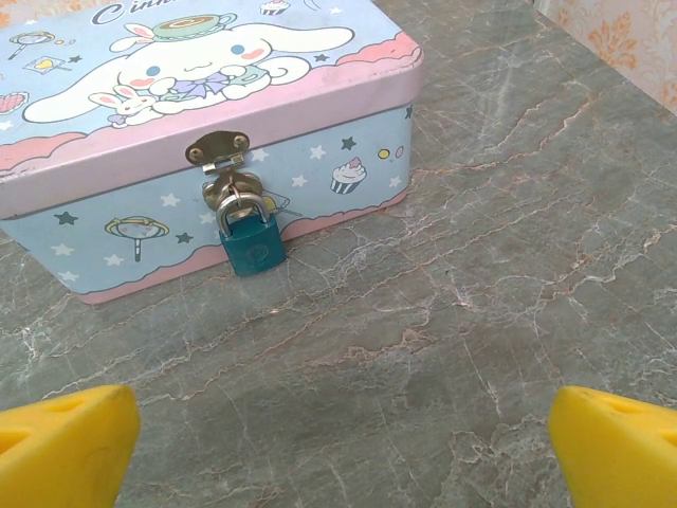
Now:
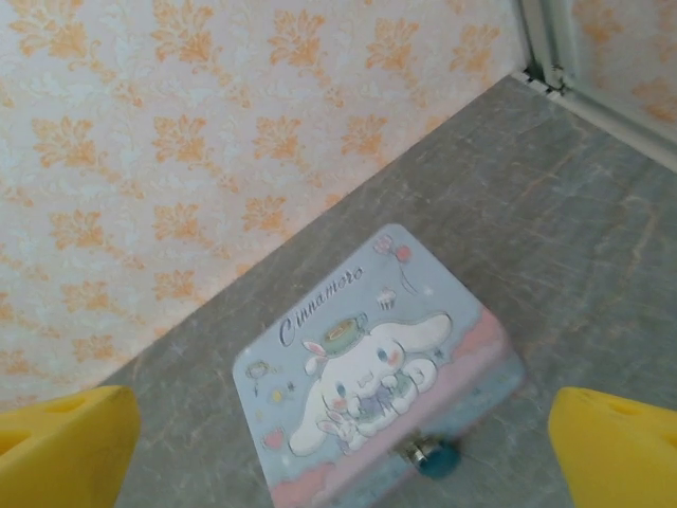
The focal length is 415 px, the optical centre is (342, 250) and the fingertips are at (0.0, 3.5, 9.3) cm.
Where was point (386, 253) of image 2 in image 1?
out of view
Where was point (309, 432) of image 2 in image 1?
[69, 101]
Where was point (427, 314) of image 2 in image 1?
[324, 26]
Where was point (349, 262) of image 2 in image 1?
out of view
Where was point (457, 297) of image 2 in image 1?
[372, 20]
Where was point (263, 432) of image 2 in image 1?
out of view
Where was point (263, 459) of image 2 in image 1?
out of view
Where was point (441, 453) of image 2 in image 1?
[263, 222]
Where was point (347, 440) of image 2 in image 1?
[127, 114]
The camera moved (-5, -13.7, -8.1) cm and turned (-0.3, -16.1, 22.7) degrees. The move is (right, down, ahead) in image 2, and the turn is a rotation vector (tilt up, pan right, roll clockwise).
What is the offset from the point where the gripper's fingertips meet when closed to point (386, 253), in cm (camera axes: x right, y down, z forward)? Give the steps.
Same point in image 1: out of view, so can't triangulate
Estimated depth ≈ 29.9 cm
Right of the camera = (x - centre x) · depth / focal length = (386 - 342) · 29.9 / 415 = 3.2 cm
Down from the camera = (y - centre y) · depth / focal length = (253 - 250) · 29.9 / 415 = 0.2 cm
From the fingertips = (right, down, depth) - fingertips = (3.2, 0.2, 29.9) - (0.0, 3.5, 9.3) = (3.2, -3.3, 20.6) cm
Between the fingers? no
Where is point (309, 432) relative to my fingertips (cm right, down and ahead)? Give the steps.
Same point in image 1: (69, 101)
Lens distortion: small
Without the rotation = (69, 101) rotated by (0.3, 16.1, -22.7) degrees = (181, 199)
Disparity in y = 199 - 432 = -233 px
Pixels from centre = 199 - 250 = -51 px
Depth = (focal length · move down - pixels from centre · move ahead) / disparity = (415 · (-13.7) - (-51) · (-8.1)) / (-233) = (-5685.5 - 413.1) / (-233) = -6098.6 / (-233) = 26.2 cm
Right of the camera = (x - centre x) · depth / focal length = (309 - 342) · 26.2 / 415 = -2.1 cm
Down from the camera = (y - centre y) · depth / focal length = (432 - 250) · 26.2 / 415 = 11.5 cm
From the fingertips = (right, down, depth) - fingertips = (-2.1, 11.5, 26.2) - (0.0, 3.5, 9.3) = (-2.1, 8.0, 16.9) cm
Between the fingers? no
